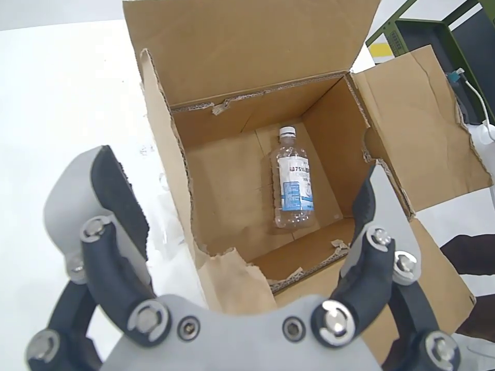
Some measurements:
Prompt: width of the bottle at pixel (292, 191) more than 140 millimetres?
Response: No

Prompt: On the screen, which way vertically is the bottle from the box at pixel (230, 67)? Up or down?
Response: Down

